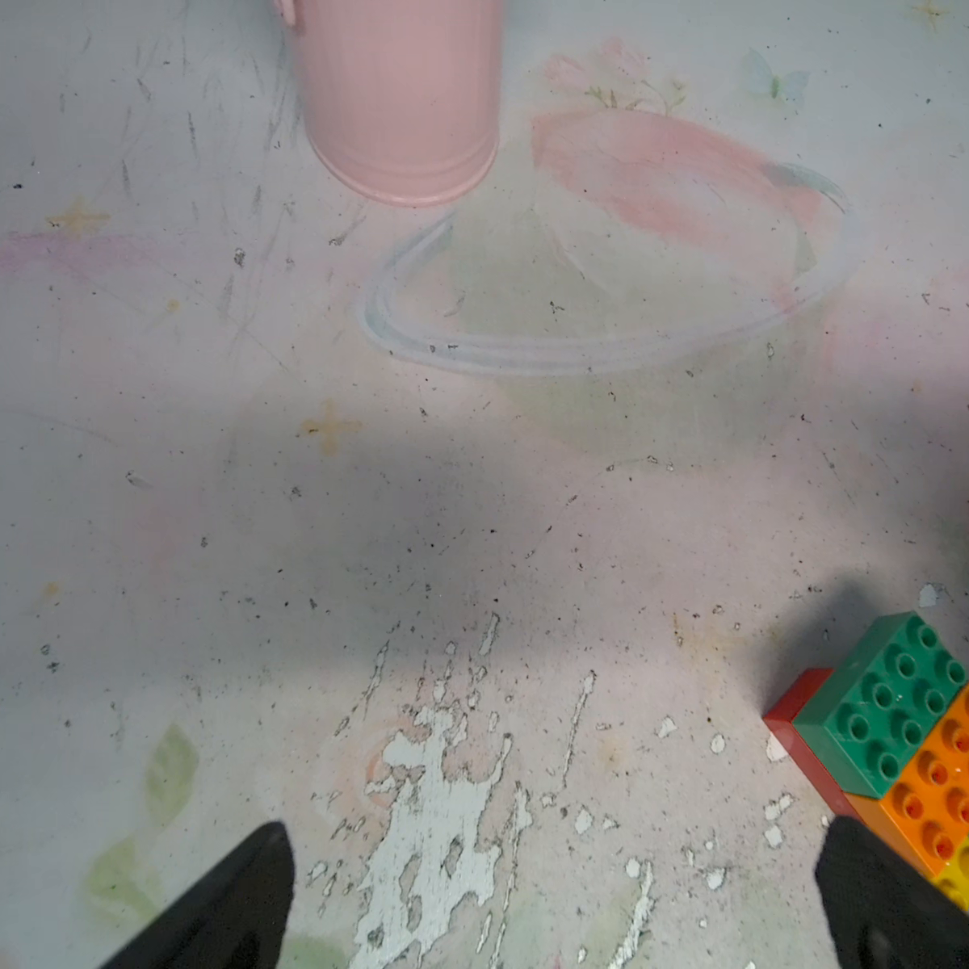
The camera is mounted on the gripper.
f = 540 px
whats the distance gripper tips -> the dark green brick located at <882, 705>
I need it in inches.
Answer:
6.4
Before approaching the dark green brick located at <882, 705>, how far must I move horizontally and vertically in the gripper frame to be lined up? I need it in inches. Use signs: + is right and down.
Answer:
(4.8, 2.5)
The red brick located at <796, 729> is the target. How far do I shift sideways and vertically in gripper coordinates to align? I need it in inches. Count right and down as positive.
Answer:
(3.7, 3.1)
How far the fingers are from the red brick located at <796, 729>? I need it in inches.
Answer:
6.1
